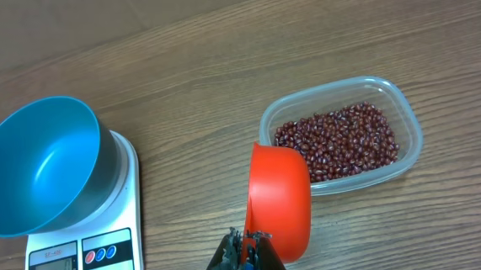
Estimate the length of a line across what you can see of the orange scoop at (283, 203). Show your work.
Real size ≈ 2.8 cm
Edges: (248, 200), (310, 206)
Size in pixels = √((310 − 248)² + (206 − 200)²) = 62 px
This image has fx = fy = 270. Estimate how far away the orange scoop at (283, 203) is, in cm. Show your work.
Depth = focal length × real size ÷ size in pixels = 270 × 2.8 ÷ 62 = 12.2 cm
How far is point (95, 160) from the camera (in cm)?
28.7
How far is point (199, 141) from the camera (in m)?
0.395
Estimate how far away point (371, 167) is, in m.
0.290
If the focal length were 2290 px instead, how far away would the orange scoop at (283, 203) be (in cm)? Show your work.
Depth = focal length × real size ÷ size in pixels = 2290 × 2.8 ÷ 62 = 103.4 cm
